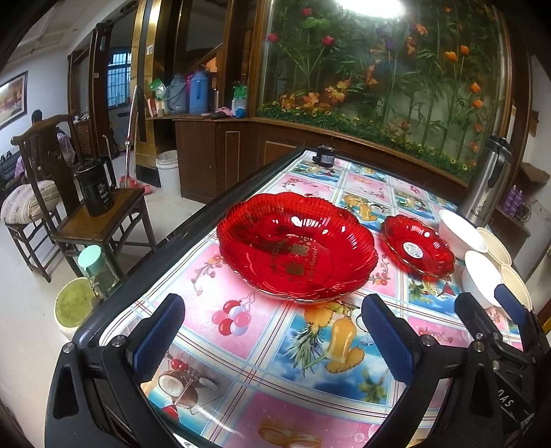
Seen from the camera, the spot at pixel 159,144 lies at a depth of 65.2 inches.
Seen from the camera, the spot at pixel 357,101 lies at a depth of 41.3 inches.
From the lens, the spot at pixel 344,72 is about 37.8 inches away.
